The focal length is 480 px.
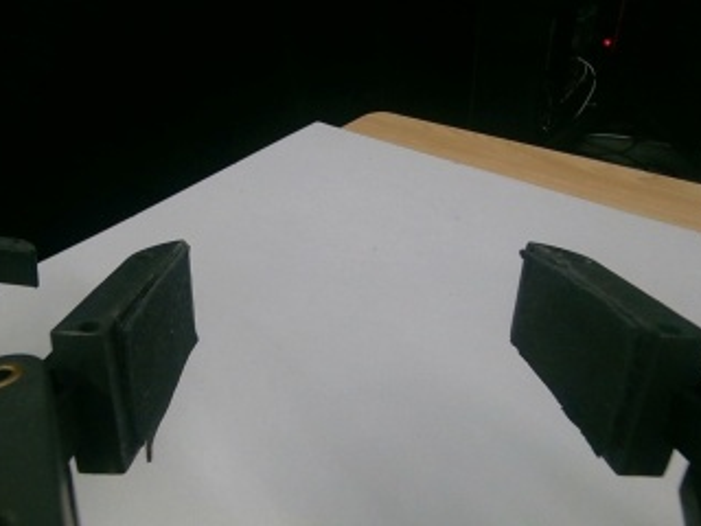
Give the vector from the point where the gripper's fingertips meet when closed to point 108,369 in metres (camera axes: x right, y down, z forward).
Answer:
(-0.036, 0.007, -0.046)

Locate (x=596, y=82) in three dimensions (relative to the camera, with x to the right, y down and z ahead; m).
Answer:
(0.847, -0.624, 1.698)

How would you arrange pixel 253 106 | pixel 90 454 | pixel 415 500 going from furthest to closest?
1. pixel 253 106
2. pixel 415 500
3. pixel 90 454

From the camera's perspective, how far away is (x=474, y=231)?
36.8 centimetres

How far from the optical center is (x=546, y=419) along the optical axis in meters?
0.241

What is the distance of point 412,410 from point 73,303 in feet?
0.906

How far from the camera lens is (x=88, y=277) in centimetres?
38.4

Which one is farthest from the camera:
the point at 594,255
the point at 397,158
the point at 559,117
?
the point at 559,117

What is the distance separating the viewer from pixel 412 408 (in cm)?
25.4

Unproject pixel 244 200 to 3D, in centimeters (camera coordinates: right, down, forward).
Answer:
(-10.2, -6.0, 45.0)

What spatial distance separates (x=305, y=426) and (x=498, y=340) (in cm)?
12.2

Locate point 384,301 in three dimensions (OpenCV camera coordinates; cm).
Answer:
(2.2, 2.6, 32.1)

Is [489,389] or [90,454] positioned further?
[489,389]

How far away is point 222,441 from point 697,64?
1647 mm

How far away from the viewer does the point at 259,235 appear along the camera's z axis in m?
0.401

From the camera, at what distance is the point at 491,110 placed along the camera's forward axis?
1474 mm

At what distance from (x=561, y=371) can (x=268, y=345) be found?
234 mm

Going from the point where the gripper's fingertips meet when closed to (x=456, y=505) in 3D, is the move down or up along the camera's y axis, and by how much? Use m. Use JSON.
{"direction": "down", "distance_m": 0.099}

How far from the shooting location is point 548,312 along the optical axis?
93 millimetres

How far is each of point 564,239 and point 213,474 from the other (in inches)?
10.87

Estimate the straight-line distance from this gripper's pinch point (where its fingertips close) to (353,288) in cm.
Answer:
22.2

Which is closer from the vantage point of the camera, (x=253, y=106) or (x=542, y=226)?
(x=542, y=226)

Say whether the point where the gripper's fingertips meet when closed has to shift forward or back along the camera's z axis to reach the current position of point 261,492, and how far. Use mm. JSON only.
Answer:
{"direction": "forward", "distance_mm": 115}

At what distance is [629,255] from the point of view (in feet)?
1.073

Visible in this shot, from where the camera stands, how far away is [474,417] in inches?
9.72

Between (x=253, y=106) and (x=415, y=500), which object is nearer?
(x=415, y=500)

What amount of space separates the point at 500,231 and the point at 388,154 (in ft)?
0.539
